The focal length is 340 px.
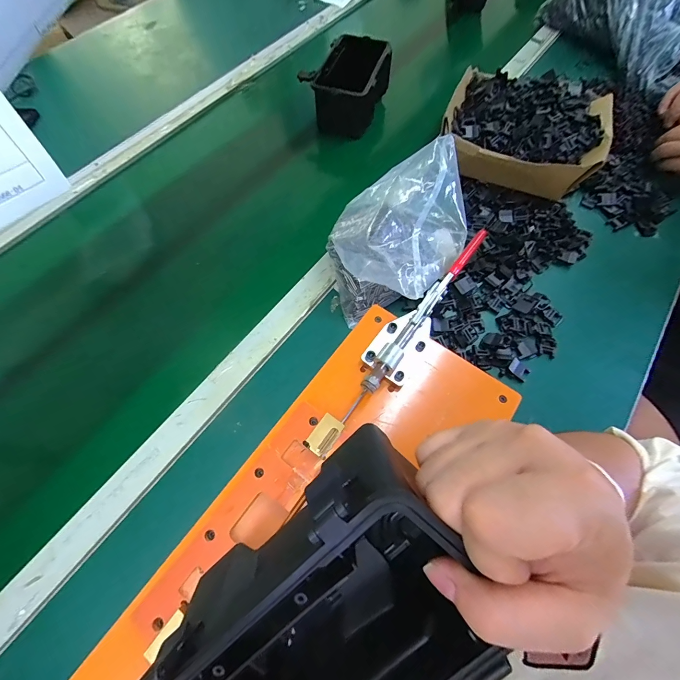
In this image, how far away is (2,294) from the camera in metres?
0.97

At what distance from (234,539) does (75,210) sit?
113.7 centimetres

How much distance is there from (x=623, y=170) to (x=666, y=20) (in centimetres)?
29.5

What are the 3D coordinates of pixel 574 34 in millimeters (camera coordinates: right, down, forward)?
(470, -612, 682)

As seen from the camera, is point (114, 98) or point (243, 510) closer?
point (243, 510)

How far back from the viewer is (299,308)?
0.47 metres

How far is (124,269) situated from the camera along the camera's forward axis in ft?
3.62

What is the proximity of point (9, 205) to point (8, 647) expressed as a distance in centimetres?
39.7

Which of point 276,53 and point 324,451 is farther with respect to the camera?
point 276,53

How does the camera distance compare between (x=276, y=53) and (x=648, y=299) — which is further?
(x=276, y=53)

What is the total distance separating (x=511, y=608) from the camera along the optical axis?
125 millimetres

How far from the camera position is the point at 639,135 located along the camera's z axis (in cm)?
55.6

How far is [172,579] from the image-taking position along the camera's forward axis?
9.88 inches

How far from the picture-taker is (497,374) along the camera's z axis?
42.7 cm

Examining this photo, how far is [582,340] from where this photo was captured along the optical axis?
1.662 ft

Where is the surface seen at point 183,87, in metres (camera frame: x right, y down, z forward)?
(-0.336, -0.543, 0.731)

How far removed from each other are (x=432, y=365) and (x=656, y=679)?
0.786 feet

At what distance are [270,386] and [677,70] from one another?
854mm

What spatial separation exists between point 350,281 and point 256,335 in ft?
0.47

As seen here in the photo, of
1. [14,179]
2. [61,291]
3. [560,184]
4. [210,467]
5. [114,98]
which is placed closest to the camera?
[14,179]

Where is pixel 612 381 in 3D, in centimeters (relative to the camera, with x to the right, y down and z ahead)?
(39.2, 5.9, 49.0)

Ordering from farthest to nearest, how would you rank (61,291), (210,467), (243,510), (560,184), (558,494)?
(61,291) → (560,184) → (210,467) → (243,510) → (558,494)

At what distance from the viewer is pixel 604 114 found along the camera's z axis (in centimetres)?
51.0
